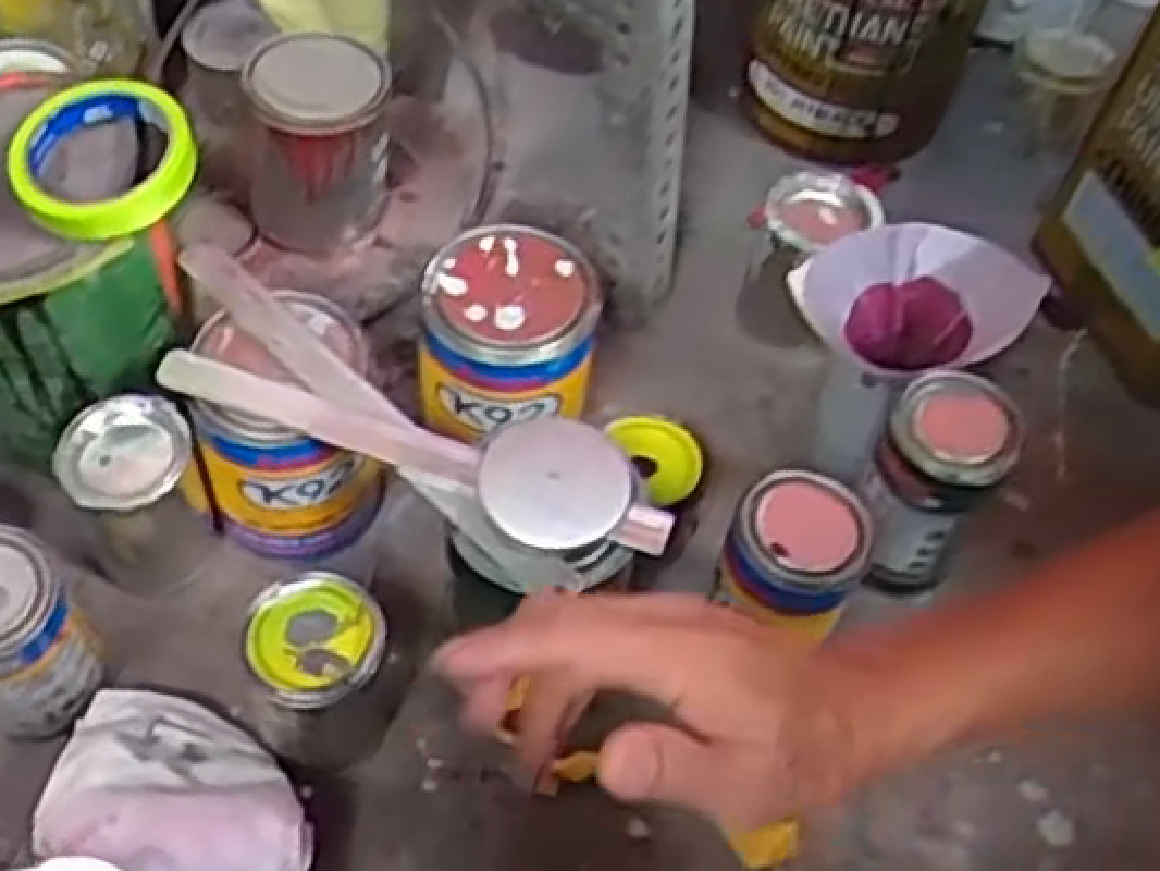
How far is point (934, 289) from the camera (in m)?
0.758
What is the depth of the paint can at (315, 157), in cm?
95.2
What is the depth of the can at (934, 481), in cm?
79.0
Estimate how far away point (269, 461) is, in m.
0.779
